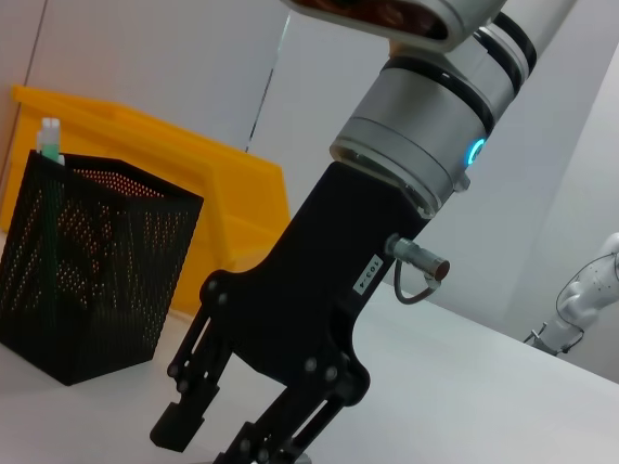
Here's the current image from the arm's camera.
Q1. Is the surface at (125,89) set back farther from the camera than the surface at (7,377)?
A1. Yes.

Q2. I need to know which is nearer the camera, the surface at (142,305) or the surface at (371,339).
A2. surface at (142,305)

Q3. Depth estimate for the surface at (552,226), please. I need it in cm. Leave out the unit.
A3. 247.0

Q4. Would you say the surface at (87,339) or the surface at (223,9) is farther from the camera?
A4. surface at (223,9)

Q5. What's the distance between the surface at (371,339) and the surface at (87,339)? I need it in cm. Leave out the unit.
A5. 31.1

